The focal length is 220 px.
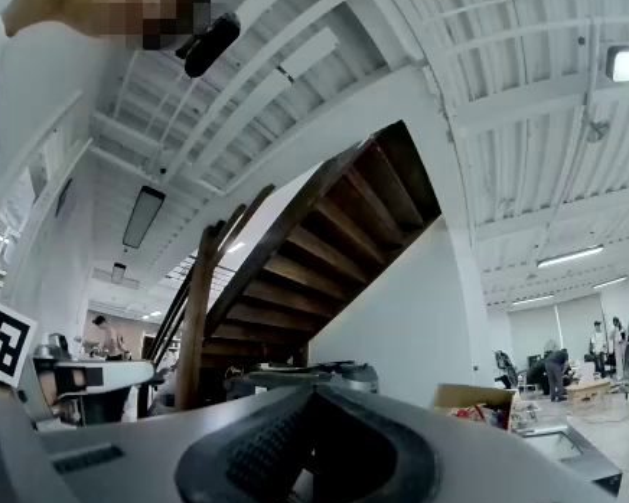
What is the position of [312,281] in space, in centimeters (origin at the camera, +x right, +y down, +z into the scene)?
(-1.9, 25.9, 185.3)

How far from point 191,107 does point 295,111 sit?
0.67 metres

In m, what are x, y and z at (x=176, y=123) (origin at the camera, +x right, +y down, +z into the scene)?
(-0.944, -0.914, 1.286)

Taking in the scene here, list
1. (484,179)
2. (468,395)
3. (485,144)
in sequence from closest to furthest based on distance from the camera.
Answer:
(468,395), (485,144), (484,179)

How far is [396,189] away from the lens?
1618 mm

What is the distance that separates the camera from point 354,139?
123.6cm

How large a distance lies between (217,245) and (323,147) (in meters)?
1.24

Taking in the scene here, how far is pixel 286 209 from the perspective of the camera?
57.77 inches

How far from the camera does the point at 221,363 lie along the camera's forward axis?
6.286 ft

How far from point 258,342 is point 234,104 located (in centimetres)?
202.0

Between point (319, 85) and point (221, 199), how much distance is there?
1.11 metres

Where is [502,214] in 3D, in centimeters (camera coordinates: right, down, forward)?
(211.3, -49.1, 200.2)

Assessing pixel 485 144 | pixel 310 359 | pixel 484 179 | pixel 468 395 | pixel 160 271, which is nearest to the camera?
pixel 468 395

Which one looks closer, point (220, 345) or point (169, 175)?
point (169, 175)

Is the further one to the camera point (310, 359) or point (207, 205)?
point (310, 359)

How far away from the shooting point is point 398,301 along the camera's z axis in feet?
6.58

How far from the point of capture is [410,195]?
1875 millimetres

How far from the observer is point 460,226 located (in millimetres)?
1932

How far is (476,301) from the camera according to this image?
194.7 cm

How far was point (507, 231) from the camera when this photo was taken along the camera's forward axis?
2062 mm

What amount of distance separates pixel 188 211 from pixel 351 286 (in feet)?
6.34

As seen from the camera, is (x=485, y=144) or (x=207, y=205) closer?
(x=485, y=144)

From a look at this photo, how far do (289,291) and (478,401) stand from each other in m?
1.69
